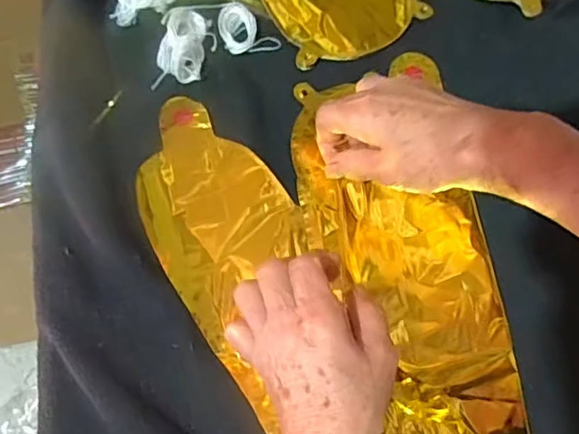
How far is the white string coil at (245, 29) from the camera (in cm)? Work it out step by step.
Edges: (224, 5), (270, 51)
Actual span: about 5.4 cm
Apparent span = sqrt((270 - 224)^2 + (51 - 5)^2) = 65 px
Focal length: about 540 px
Distance = focal length * actual span / apparent span = 540 * 5.4 / 65 = 44.9 cm
